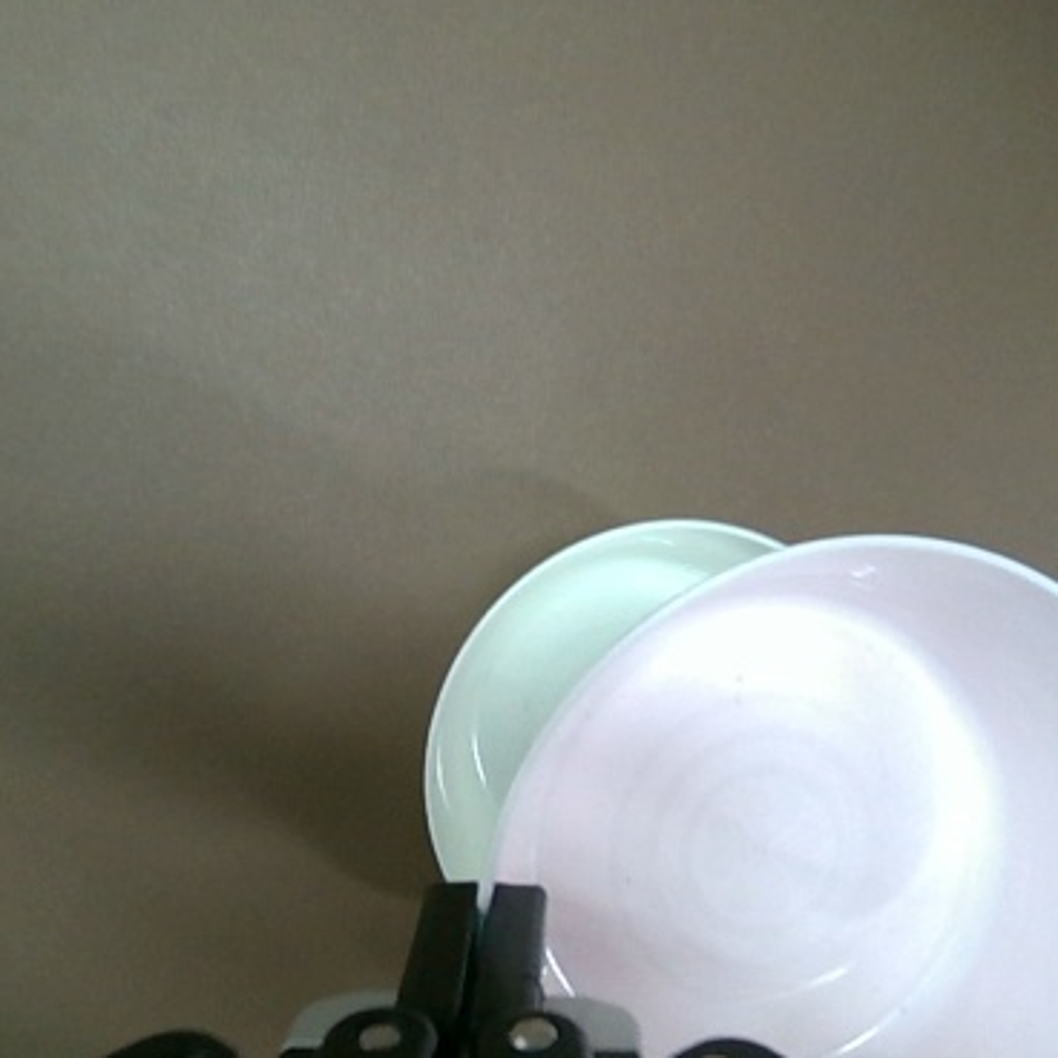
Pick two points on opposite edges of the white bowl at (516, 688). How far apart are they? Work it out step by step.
True span ≈ 10.3 cm
Opposite edges: (426, 813), (685, 521)
Apparent span = √((685 − 426)² + (813 − 521)²) = 390 px
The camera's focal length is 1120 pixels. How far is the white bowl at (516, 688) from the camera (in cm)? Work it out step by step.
Distance = focal length × true span / apparent span = 1120 × 10.3 / 390 = 29.6 cm
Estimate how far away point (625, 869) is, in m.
0.192
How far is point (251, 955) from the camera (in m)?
0.294
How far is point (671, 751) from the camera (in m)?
0.192
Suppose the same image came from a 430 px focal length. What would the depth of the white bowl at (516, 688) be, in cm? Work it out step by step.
Distance = focal length × true span / apparent span = 430 × 10.3 / 390 = 11.4 cm
